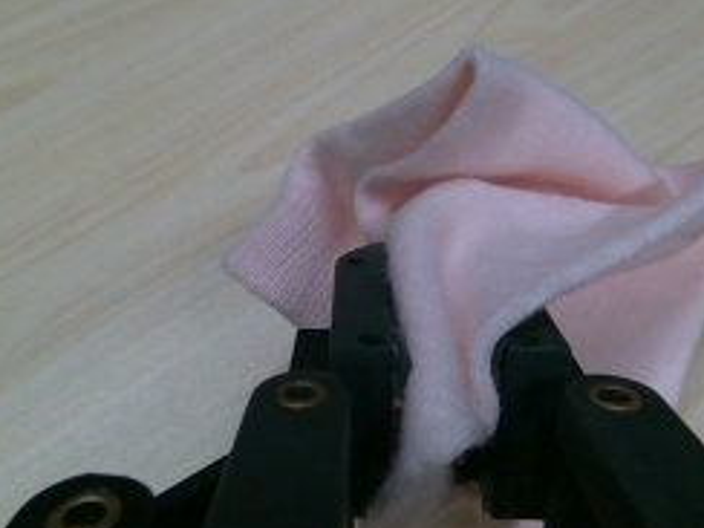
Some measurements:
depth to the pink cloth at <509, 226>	9.8 centimeters
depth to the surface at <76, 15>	18.7 centimeters
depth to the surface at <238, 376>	14.2 centimeters
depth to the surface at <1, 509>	13.3 centimeters
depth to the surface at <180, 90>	17.5 centimeters
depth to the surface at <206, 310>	14.9 centimeters
